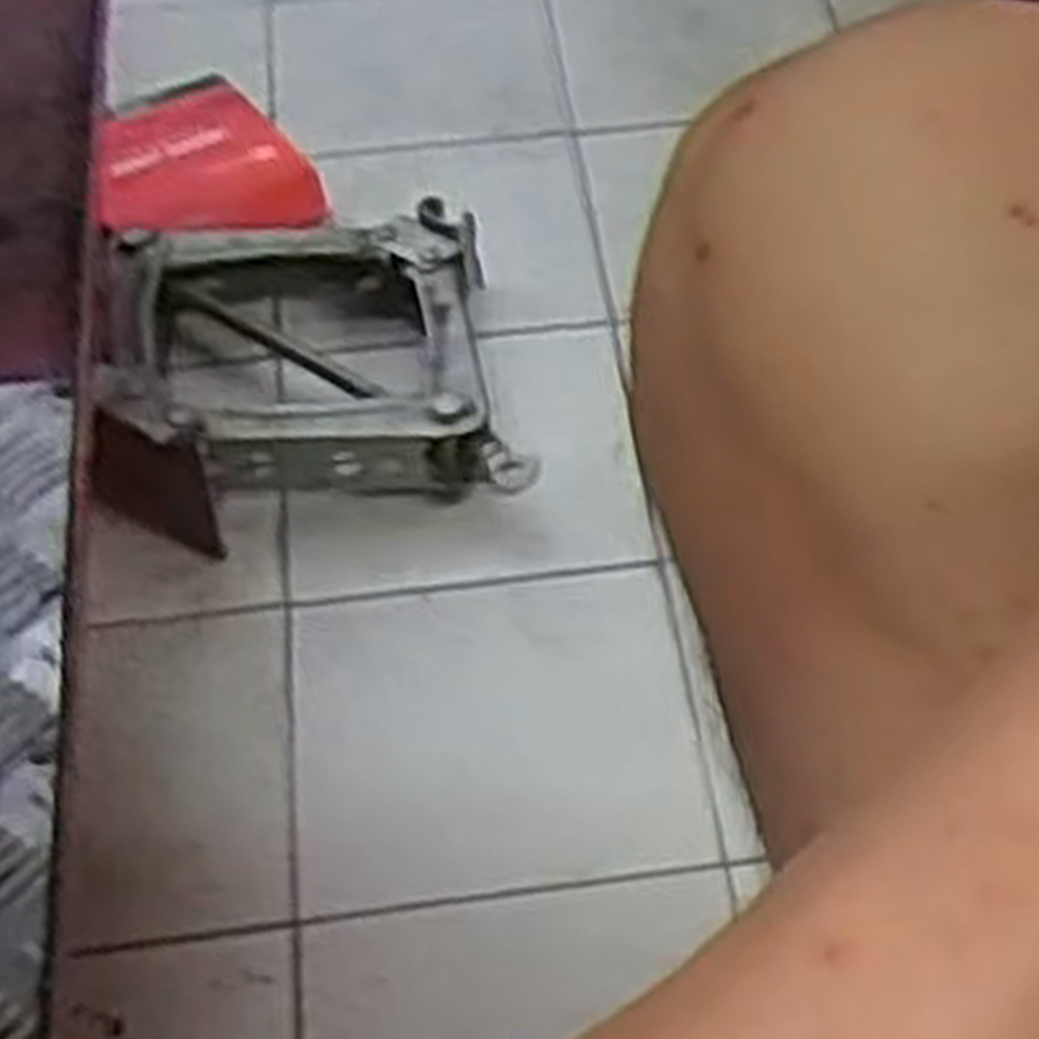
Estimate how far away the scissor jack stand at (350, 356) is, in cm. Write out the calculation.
Edge pixels: (108, 346), (480, 348)
Physical size ≈ 20.4 cm
Apparent size = sqrt((480 - 108)^2 + (348 - 346)^2) = 372 px
Focal length ≈ 1780 px
Distance = focal length * physical size / apparent size = 1780 * 20.4 / 372 = 97.6 cm
